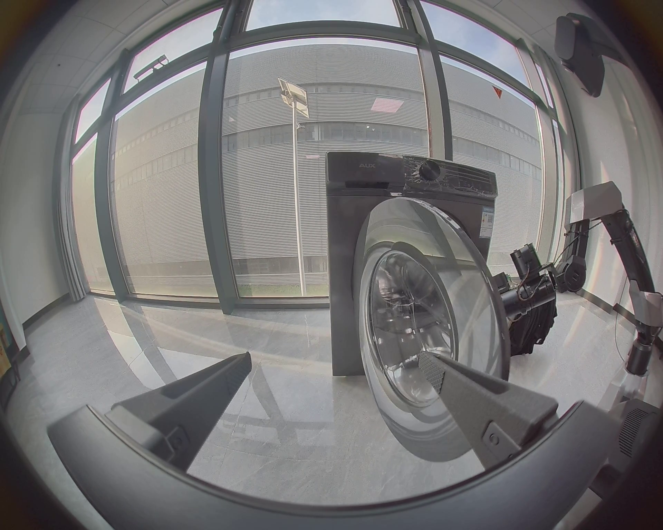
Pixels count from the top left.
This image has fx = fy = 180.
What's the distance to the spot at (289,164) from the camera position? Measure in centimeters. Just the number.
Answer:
101.7
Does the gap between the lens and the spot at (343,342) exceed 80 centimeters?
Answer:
Nope.
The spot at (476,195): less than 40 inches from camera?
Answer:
Yep.
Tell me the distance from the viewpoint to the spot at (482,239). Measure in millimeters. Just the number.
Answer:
505
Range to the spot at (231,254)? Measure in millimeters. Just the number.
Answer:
1189
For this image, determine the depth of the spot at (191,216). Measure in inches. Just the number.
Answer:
42.4
